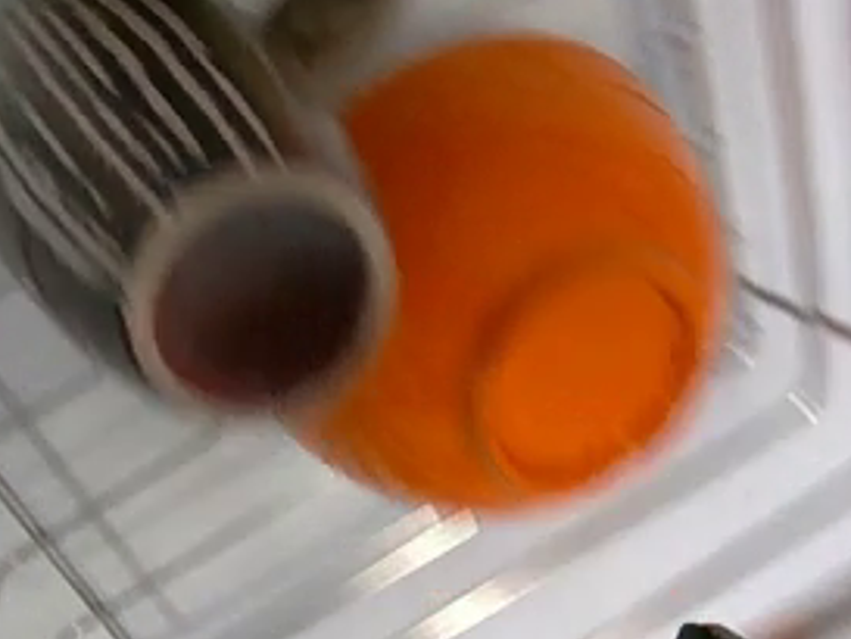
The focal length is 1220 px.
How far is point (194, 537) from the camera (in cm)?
34.7
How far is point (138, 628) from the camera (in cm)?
35.8
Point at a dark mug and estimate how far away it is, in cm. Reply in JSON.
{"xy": [154, 154], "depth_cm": 17.5}
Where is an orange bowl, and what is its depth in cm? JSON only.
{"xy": [540, 194], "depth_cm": 24.0}
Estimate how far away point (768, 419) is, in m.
0.410
